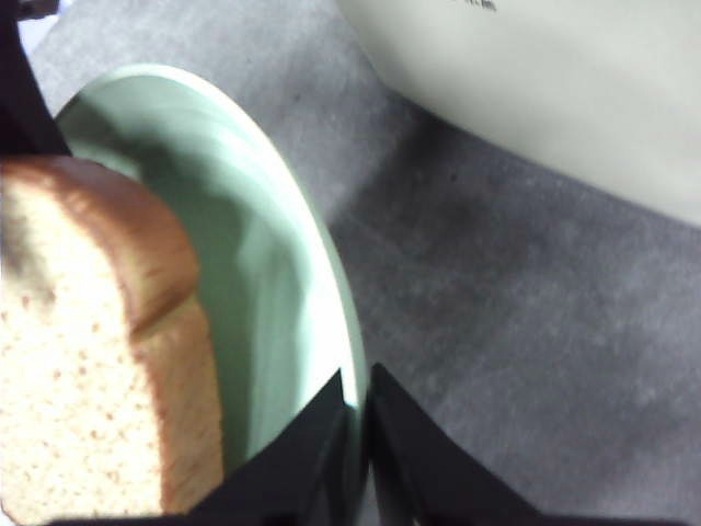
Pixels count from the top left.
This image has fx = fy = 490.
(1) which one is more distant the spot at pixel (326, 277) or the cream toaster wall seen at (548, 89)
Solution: The cream toaster wall seen at (548, 89)
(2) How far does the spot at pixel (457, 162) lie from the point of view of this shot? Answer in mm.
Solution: 279 mm
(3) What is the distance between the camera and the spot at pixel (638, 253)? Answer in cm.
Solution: 22.4 cm
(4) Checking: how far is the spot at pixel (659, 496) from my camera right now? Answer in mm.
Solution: 190 mm
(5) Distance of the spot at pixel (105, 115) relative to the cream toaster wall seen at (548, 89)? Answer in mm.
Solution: 155 mm
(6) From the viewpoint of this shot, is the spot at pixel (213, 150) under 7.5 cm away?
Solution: Nope
